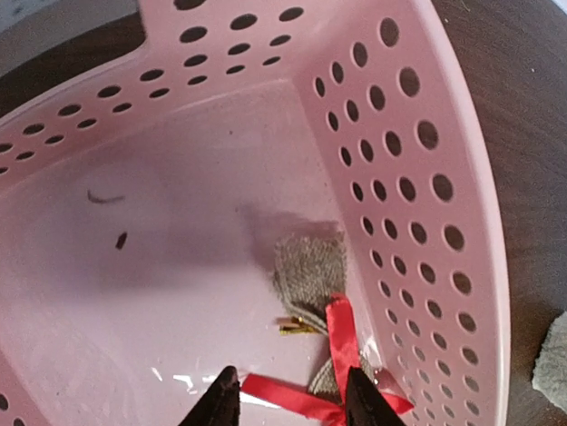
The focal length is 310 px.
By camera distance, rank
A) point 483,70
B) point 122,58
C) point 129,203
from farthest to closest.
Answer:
point 483,70
point 129,203
point 122,58

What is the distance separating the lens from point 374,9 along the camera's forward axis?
2.64 inches

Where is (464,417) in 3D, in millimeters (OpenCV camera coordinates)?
(76, 85, 92)

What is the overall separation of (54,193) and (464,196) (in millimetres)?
150

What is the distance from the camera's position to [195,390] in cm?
12.6

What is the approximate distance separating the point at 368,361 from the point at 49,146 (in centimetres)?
18.2

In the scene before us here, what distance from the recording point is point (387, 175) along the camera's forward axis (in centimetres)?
9.7

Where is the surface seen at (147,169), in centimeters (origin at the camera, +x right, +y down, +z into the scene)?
(-5.7, -1.8, 11.8)

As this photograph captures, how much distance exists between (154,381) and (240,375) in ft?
0.139

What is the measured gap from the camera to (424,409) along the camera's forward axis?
12.4 centimetres

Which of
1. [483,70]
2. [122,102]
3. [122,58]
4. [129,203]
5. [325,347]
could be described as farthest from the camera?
[483,70]

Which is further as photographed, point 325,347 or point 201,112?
point 325,347

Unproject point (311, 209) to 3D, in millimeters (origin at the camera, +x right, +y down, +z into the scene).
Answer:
(13, -2, 136)

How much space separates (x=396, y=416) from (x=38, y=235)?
0.150m

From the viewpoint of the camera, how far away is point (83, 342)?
0.368ft

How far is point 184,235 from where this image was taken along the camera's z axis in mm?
124

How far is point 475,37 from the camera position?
0.165m

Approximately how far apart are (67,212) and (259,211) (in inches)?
3.37

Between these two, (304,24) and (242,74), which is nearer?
(304,24)

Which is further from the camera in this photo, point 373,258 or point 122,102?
point 373,258

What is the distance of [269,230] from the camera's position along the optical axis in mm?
132

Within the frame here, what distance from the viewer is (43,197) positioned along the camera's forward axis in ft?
0.346

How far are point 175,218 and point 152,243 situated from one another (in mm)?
15
